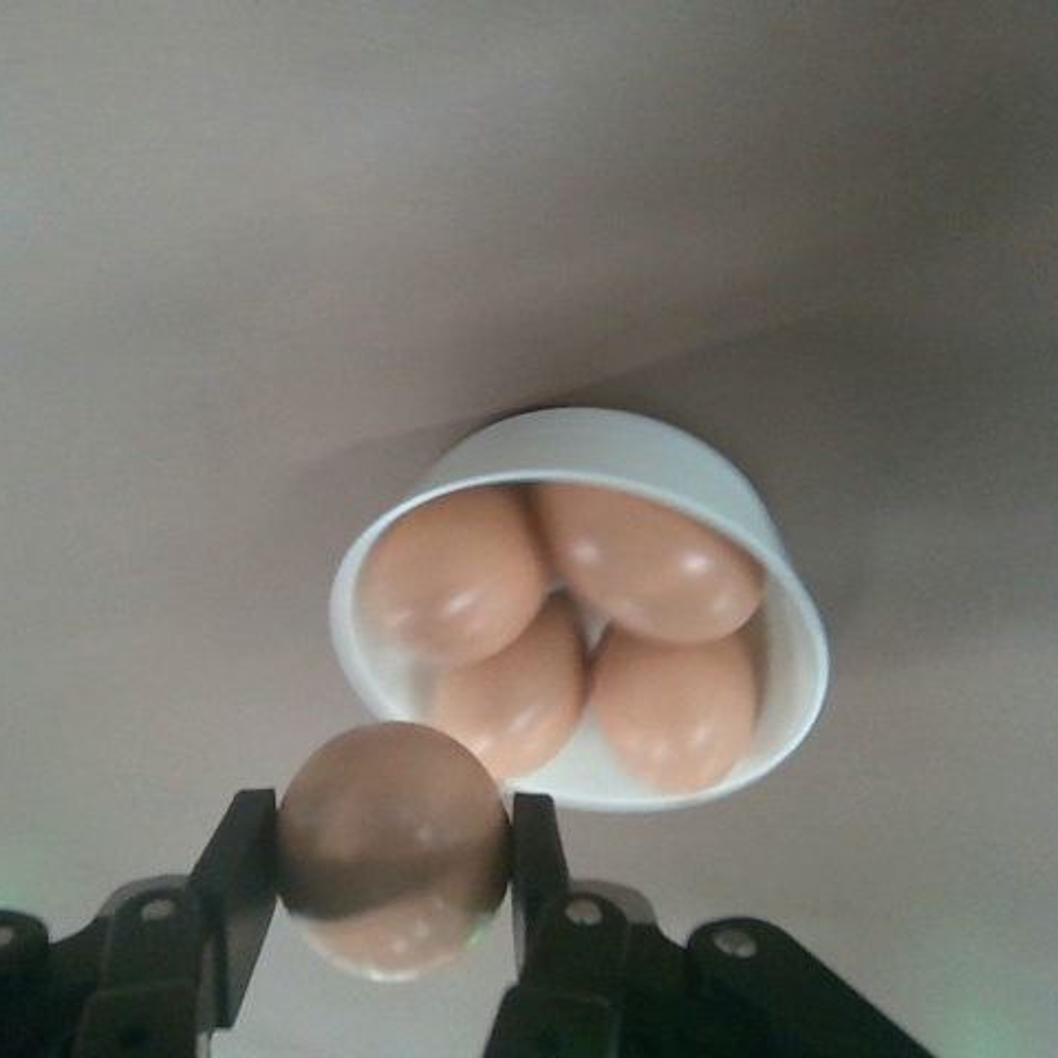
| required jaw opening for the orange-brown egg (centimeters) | 4.0 |
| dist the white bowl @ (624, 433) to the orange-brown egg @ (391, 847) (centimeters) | 10.1 |
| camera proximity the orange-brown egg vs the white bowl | orange-brown egg |
